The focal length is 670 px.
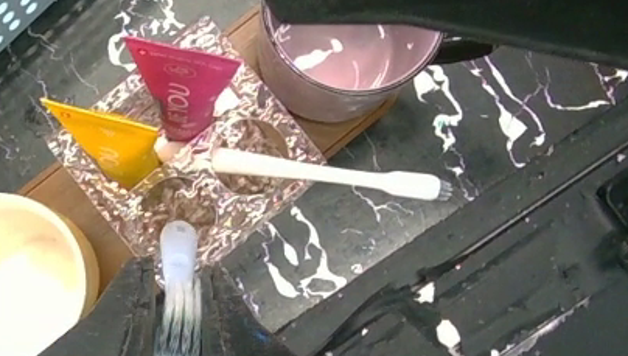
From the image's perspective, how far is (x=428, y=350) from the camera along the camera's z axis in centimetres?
43.8

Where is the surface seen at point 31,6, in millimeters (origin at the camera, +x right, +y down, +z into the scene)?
(-173, -106, 393)

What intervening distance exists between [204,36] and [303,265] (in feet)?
0.553

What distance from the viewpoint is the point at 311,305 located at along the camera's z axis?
42.8 cm

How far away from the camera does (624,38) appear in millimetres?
122

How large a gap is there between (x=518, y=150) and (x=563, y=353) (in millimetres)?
130

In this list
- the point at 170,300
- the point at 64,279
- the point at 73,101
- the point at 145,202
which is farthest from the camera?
the point at 73,101

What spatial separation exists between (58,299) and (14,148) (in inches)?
6.26

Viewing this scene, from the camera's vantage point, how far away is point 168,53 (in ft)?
0.846

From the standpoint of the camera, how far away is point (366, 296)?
437 millimetres

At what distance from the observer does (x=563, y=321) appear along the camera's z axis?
45.3 centimetres

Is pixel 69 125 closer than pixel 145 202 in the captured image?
Yes

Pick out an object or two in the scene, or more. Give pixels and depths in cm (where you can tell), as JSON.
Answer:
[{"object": "small flat yellow-orange tube", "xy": [104, 139], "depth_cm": 27.2}, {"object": "flat dark-brown wooden tray", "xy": [55, 191]}, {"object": "magenta-pink tube", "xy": [182, 86], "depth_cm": 28.6}]

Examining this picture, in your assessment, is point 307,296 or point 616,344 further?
point 616,344

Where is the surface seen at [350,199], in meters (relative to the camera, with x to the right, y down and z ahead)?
(0.021, 0.014, 0.439)

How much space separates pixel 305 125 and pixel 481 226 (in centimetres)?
13.4

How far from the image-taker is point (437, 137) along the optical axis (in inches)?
17.84

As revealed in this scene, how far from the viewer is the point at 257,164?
322mm
